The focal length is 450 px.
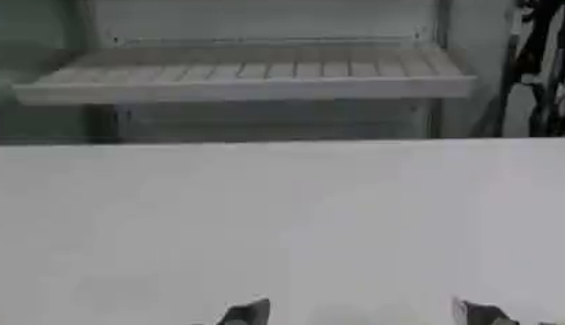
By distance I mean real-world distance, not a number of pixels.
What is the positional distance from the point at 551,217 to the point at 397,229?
0.119 meters

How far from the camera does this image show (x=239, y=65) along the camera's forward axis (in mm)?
1022

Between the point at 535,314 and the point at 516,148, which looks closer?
the point at 535,314

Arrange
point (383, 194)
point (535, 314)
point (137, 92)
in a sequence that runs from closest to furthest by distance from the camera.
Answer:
point (535, 314) < point (383, 194) < point (137, 92)

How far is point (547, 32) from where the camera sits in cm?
101.1

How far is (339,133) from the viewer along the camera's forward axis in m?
1.268

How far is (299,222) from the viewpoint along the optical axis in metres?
0.330

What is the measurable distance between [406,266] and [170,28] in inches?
43.31

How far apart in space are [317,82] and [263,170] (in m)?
0.498

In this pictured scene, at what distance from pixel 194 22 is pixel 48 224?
0.961 metres

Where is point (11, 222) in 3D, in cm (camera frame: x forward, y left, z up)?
(35.3, 19.7, -4.5)

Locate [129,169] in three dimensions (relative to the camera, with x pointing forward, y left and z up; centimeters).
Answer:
(42.3, 13.4, -0.7)

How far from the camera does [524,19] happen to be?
1.073 meters

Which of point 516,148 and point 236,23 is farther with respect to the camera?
point 236,23

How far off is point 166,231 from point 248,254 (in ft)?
0.223

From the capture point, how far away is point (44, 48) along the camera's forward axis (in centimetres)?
108.1

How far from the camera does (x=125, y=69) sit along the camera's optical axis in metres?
1.026

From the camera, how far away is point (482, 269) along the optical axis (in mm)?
267

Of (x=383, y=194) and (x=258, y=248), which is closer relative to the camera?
(x=258, y=248)

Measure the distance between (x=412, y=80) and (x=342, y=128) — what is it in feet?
1.403

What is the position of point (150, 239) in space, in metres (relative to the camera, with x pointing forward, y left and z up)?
(0.323, 0.090, -0.054)

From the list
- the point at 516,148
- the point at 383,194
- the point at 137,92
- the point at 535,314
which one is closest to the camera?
the point at 535,314

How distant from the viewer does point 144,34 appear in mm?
1241
